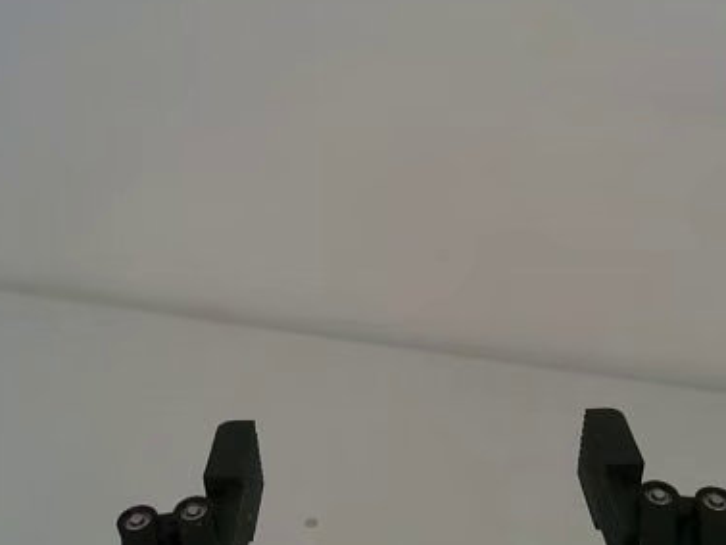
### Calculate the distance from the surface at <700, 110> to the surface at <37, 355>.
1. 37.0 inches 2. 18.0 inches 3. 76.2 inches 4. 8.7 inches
2

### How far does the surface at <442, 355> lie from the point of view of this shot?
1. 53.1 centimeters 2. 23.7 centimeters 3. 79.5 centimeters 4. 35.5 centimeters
1

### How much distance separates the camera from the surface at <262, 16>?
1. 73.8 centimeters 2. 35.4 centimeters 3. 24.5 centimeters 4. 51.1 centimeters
4

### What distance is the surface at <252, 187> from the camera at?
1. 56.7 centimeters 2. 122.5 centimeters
1

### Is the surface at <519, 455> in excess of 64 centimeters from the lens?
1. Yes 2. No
2

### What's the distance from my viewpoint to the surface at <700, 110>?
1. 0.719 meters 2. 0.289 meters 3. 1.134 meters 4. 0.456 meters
4

